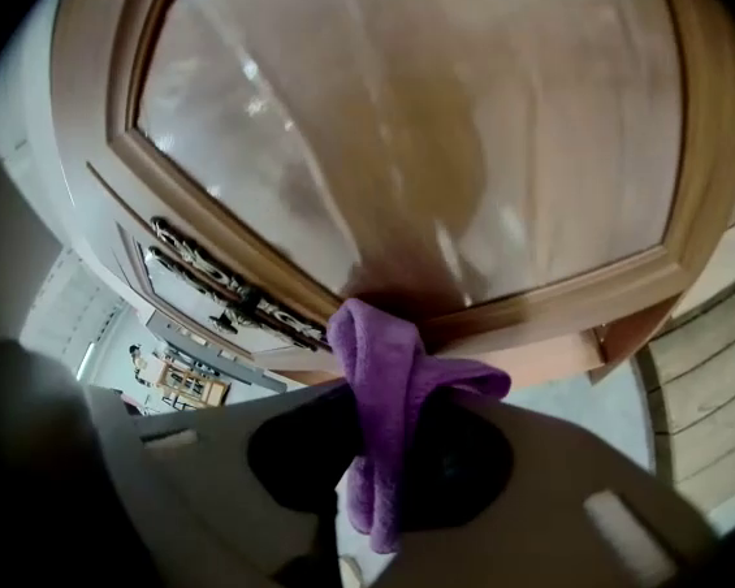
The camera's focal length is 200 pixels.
(1) Find the cloth and give the pixel.
Solution: (380, 385)
(2) how far away is the surface at (392, 191) from the camera in this shot
Solution: About 6.5 cm.
(3) Locate any cabinet door with one point.
Solution: (422, 119)
